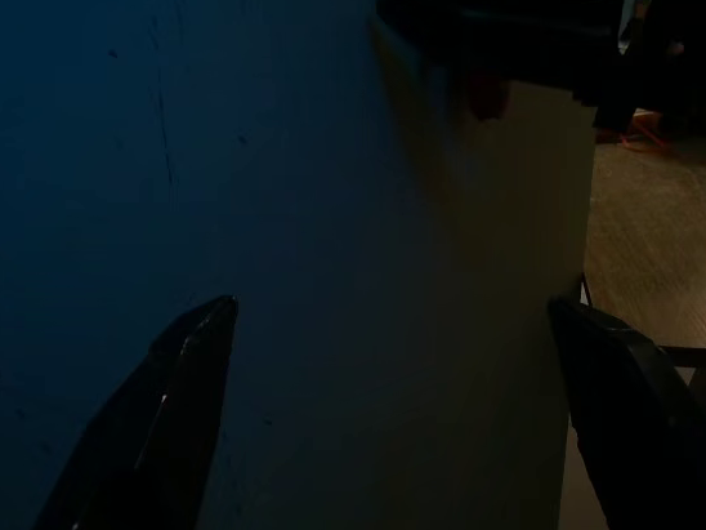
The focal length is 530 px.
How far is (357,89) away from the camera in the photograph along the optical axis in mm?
180

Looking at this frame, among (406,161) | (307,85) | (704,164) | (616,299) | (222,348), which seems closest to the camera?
(222,348)

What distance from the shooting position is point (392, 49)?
7.33 inches

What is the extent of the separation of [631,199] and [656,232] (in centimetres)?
7.3

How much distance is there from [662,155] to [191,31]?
62.9cm

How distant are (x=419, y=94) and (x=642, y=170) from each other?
481 millimetres

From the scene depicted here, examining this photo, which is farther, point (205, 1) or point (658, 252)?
point (658, 252)

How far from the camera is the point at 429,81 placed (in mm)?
204

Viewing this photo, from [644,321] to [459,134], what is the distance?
9.02 inches

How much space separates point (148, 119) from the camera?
12.5cm

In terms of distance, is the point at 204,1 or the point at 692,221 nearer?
the point at 204,1

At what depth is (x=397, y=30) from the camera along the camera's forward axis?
0.185 meters

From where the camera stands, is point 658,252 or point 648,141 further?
point 648,141

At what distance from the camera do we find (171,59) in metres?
0.126

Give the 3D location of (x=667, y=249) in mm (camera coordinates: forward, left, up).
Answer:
(439, -266, 13)

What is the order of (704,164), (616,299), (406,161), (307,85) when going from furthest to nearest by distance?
(704,164) → (616,299) → (406,161) → (307,85)

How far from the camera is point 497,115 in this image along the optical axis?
229 mm

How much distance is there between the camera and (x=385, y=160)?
0.654ft

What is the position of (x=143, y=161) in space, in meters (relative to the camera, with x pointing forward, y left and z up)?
(0.126, 0.050, 0.025)

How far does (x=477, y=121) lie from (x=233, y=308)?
173 millimetres

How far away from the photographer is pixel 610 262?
1.422 ft

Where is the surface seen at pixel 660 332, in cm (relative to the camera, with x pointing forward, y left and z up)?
(35.6, -20.9, -4.6)

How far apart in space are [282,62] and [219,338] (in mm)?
92
